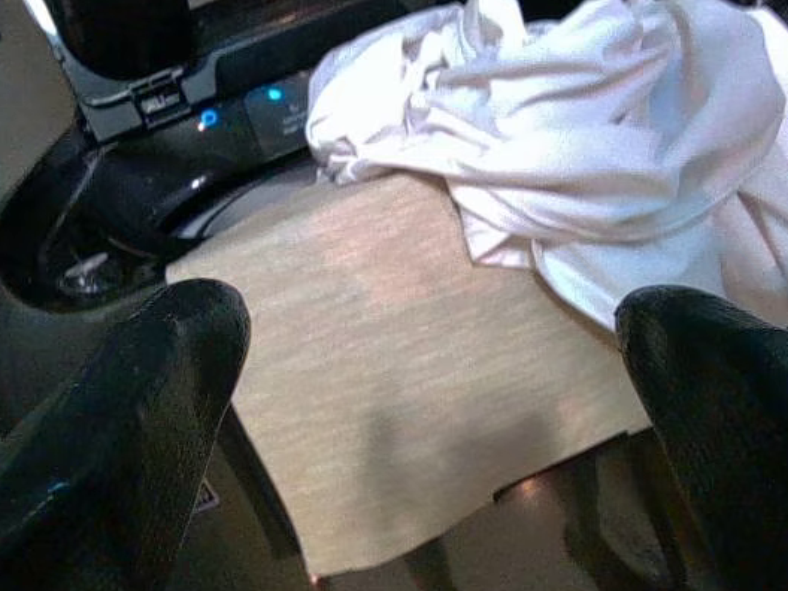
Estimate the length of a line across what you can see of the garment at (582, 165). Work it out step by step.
Actual span ≈ 13.6 cm
Endpoints: (580, 309), (586, 1)
Span in pixels = √((586 − 580)² + (309 − 1)²) = 308 px
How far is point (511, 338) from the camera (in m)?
0.310
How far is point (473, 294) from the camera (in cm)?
29.7
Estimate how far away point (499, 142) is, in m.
0.267
